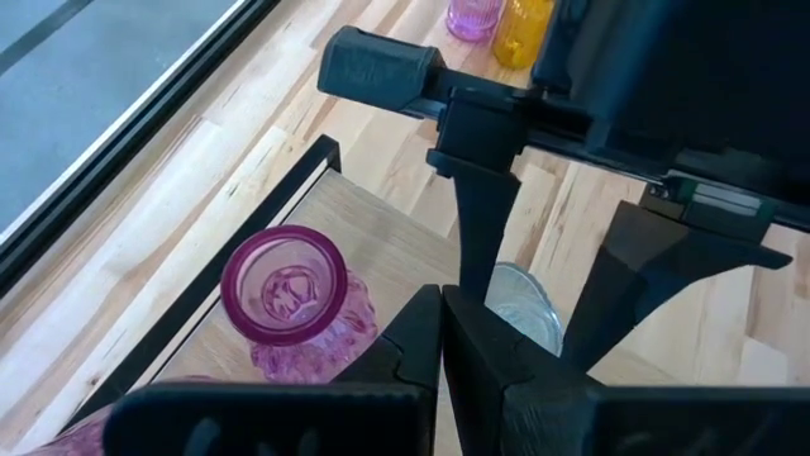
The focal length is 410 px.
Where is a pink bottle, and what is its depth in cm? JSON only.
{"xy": [296, 302], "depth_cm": 12.2}
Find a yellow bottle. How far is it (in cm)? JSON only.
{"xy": [527, 20], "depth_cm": 45.9}
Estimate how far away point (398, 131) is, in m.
0.46
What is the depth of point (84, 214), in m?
0.38
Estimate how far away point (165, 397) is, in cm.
3.4
